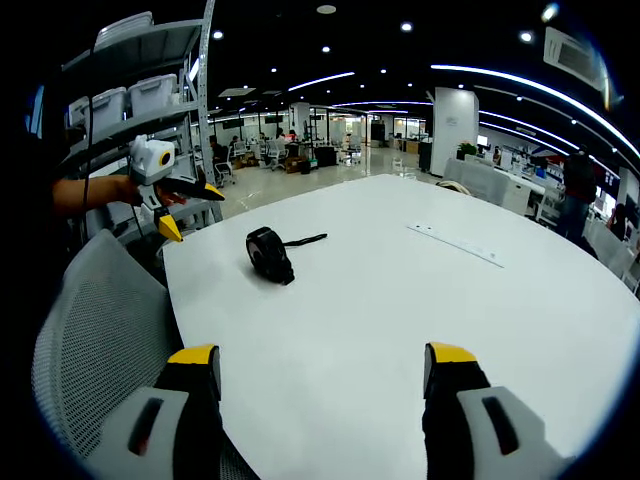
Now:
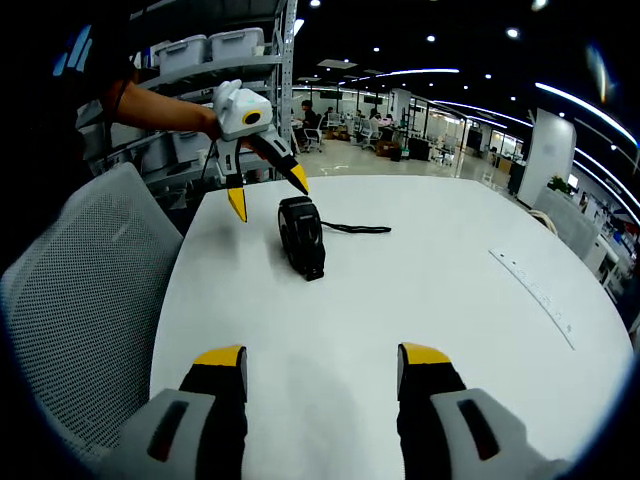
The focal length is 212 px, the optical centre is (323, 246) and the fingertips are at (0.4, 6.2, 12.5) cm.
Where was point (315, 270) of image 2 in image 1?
[288, 276]
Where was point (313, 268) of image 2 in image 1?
[287, 274]
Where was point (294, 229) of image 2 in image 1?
[267, 251]
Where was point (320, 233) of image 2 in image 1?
[284, 249]
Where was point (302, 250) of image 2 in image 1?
[277, 264]
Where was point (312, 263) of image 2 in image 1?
[285, 271]
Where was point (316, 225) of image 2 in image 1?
[281, 244]
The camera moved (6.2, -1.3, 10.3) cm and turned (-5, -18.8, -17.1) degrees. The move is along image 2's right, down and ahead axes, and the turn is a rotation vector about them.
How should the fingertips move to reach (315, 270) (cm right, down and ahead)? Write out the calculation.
In image 1: (288, 276)
Lens distortion: small
Corrected for the turn = (288, 276) rotated by (5, 18.8, 17.1) degrees = (353, 256)
Shift in x = 353 - 315 = 38 px
Pixels from centre = 353 - 323 = 30 px
Depth = (focal length × move right - pixels from centre × move ahead) / shift = (212 × 6.2 - 30 × 10.3) / 38 = (1314.4 - 309) / 38 = 1005.4 / 38 = 26.5 cm
Right of the camera = (x - centre x) × depth / focal length = (315 - 323) × 26.5 / 212 = -1.0 cm
Down from the camera = (y - centre y) × depth / focal length = (270 - 246) × 26.5 / 212 = 3.0 cm
Offset = (right, down, depth) - fingertips = (-1.0, 3.0, 26.5) - (0.4, 6.2, 12.5) = (-1.4, -3.2, 14.0) cm
Would the fingertips close on that exact spot? no
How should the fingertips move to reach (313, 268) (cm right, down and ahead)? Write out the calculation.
In image 1: (287, 274)
Lens distortion: small
Corrected for the turn = (287, 274) rotated by (5, 18.8, 17.1) degrees = (352, 254)
Shift in x = 352 - 313 = 39 px
Pixels from centre = 352 - 323 = 29 px
Depth = (focal length × move right - pixels from centre × move ahead) / shift = (212 × 6.2 - 29 × 10.3) / 39 = (1314.4 - 298.7) / 39 = 1015.7 / 39 = 26.0 cm
Right of the camera = (x - centre x) × depth / focal length = (313 - 323) × 26.0 / 212 = -1.2 cm
Down from the camera = (y - centre y) × depth / focal length = (268 - 246) × 26.0 / 212 = 2.7 cm
Offset = (right, down, depth) - fingertips = (-1.2, 2.7, 26.0) - (0.4, 6.2, 12.5) = (-1.6, -3.5, 13.5) cm
Would the fingertips close on that exact spot? no
